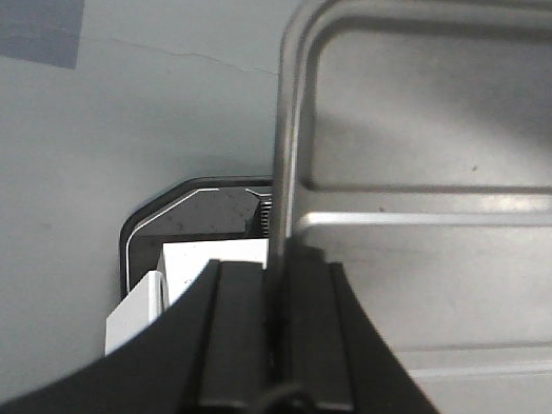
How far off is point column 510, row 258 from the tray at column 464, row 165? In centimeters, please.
I'd say 3.8 centimeters.
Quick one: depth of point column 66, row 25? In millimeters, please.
Approximately 949 millimeters.
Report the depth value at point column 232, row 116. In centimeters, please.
Around 97.8 centimeters.
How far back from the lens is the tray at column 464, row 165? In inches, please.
6.4 inches from the camera.
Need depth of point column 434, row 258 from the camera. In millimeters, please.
Looks like 171 millimeters.
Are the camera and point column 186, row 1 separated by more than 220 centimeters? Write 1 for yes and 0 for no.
0
